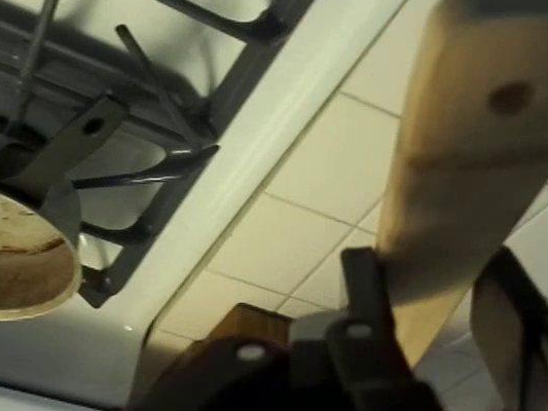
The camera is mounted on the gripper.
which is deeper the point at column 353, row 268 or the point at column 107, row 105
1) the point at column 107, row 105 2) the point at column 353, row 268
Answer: 1)
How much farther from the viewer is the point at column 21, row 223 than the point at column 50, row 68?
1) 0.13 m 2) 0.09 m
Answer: 2)
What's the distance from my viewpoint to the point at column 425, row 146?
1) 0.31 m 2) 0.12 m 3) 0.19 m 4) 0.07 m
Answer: 2)
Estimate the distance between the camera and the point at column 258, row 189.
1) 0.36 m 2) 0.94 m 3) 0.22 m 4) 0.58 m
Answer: 4)
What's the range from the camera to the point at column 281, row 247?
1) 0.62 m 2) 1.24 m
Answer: 1)
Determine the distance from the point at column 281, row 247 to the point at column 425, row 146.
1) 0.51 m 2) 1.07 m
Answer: 1)
